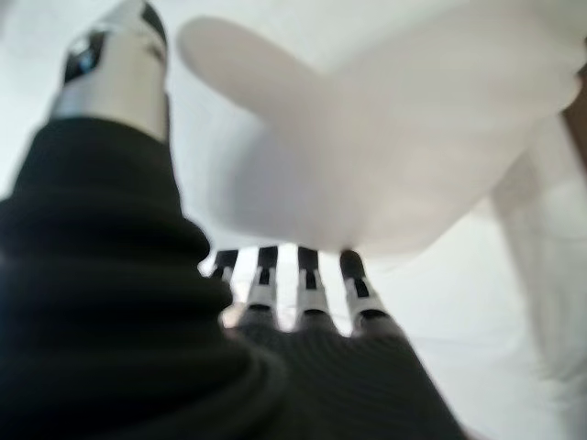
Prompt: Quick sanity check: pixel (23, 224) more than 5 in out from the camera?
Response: no

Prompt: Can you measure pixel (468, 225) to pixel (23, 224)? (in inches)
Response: 14.6 in

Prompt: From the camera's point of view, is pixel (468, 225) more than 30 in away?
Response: no

